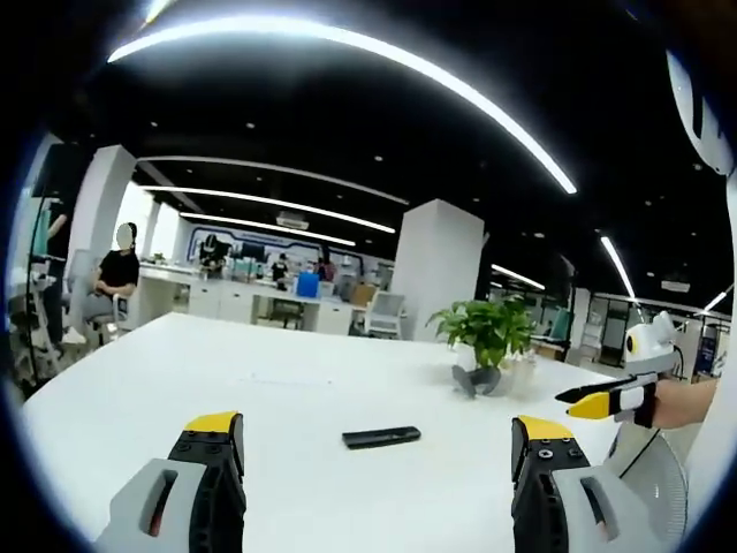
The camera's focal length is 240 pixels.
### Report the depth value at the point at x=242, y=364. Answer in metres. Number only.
0.573

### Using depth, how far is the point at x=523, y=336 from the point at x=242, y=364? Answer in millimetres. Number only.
856

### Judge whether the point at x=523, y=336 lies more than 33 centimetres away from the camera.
yes

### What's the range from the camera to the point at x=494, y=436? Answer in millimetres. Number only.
432

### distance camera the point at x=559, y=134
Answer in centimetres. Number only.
125.3

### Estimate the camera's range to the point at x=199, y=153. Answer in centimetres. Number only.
222.2

